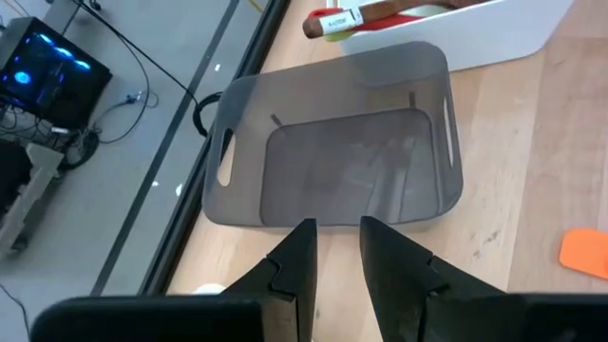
farther item, the surface at <3, 129> vs the surface at <580, 255> = the surface at <3, 129>
depth of the surface at <443, 28> = 24 cm
the surface at <445, 172> depth estimate = 27 cm
the surface at <518, 279> distance from lens = 22 cm
the surface at <19, 242> depth (from camera) = 180 cm
the surface at <412, 328> depth (from camera) = 7 cm
